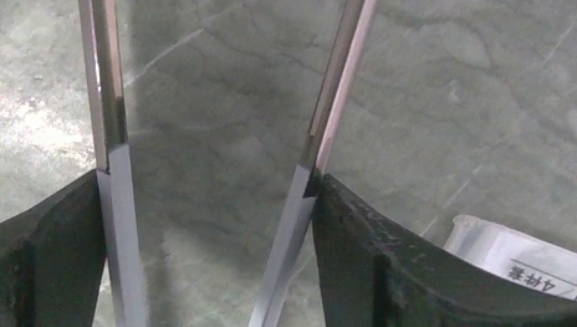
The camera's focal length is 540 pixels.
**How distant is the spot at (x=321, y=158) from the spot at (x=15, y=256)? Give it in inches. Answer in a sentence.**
Between the spot at (x=15, y=256) and the spot at (x=321, y=158), the distance is 3.4 in.

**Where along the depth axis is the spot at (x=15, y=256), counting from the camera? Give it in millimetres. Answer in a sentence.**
From where the picture was taken, the spot at (x=15, y=256) is about 84 mm away.

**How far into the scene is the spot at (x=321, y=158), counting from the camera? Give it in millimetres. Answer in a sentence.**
The spot at (x=321, y=158) has a depth from the camera of 149 mm.

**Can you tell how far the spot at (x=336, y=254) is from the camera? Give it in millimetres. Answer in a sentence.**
From the lens, the spot at (x=336, y=254) is about 112 mm away.

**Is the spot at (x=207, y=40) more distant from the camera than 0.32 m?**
No

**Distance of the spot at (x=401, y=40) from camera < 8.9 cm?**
No

